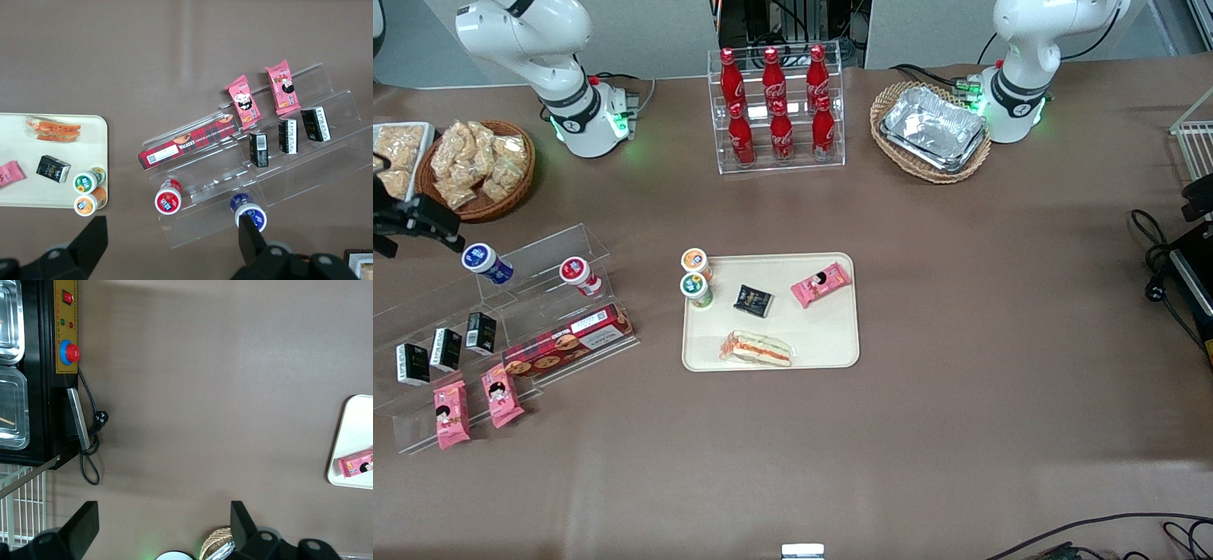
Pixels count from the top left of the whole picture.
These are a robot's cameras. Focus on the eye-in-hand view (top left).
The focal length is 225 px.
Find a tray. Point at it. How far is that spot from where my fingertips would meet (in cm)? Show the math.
Where the fingertips would meet: at (174, 217), depth: about 15.5 cm
Tray: at (17, 147), depth: about 63.0 cm
Forward = object depth - fingertip depth = 63.0 - 15.5 = 47.5 cm
Right of the fingertips: about -47.6 cm
Down from the fingertips: about -3.5 cm
Straight-line distance = sqrt(forward^2 + right^2 + down^2) = sqrt(47.5^2 + (-47.6)^2 + (-3.5)^2) = 67.3 cm
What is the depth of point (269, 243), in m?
0.648
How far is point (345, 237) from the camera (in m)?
0.643
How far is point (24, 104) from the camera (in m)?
0.621
